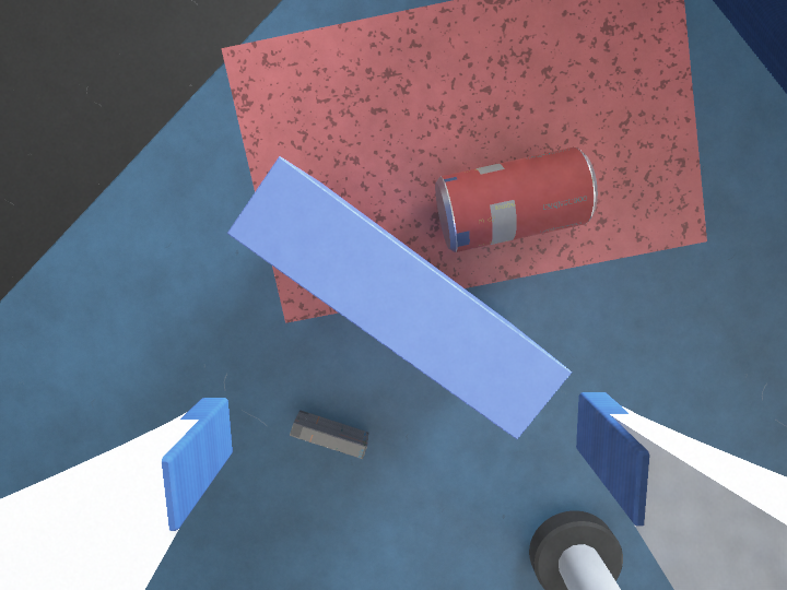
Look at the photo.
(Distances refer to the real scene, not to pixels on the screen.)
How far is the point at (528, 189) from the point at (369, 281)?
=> 165 mm
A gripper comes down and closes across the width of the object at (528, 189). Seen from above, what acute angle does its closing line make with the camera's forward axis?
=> 12°
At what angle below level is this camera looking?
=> 82°
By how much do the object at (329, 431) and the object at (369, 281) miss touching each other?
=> 116 mm
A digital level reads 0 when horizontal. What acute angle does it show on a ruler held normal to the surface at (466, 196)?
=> 69°
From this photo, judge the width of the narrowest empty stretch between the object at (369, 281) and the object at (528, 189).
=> 20 mm
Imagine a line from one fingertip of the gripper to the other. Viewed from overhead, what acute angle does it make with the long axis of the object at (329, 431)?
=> 20°
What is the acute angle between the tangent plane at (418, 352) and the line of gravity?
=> 90°
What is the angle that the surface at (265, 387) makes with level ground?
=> 0°
